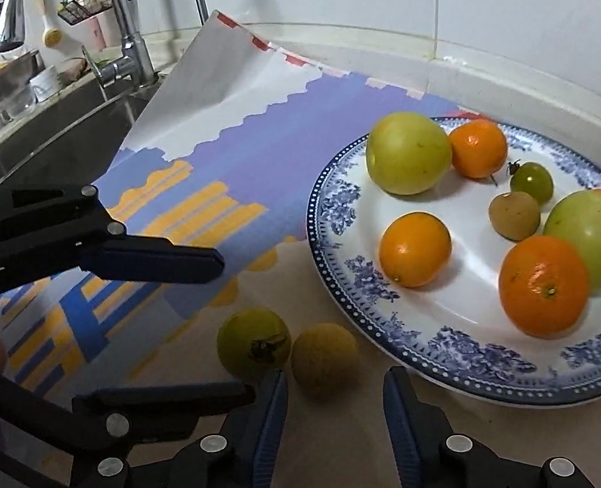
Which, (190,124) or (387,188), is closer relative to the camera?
(387,188)

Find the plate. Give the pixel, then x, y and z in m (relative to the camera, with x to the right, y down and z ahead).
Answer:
(445, 352), at (0.055, 0.041, 0.122)

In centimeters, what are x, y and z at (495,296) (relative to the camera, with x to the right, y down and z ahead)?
(9.0, 2.3, 14.4)

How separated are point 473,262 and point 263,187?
0.138 meters

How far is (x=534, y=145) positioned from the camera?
0.215 meters

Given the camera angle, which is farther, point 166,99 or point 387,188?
point 166,99

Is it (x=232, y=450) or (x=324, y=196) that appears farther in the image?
(x=324, y=196)

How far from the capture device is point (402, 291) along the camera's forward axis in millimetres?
149

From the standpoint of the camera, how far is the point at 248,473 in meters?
0.067

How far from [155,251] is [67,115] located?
0.689 meters

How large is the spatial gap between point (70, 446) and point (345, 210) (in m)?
0.163

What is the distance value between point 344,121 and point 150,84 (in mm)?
438

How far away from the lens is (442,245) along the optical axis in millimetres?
141

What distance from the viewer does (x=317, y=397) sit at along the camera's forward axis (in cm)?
12.9

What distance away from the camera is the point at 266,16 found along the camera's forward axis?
384mm

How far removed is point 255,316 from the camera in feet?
0.434

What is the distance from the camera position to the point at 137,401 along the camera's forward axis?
88 millimetres

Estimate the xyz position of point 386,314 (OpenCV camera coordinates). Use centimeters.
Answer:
(3.5, 2.8, 13.8)
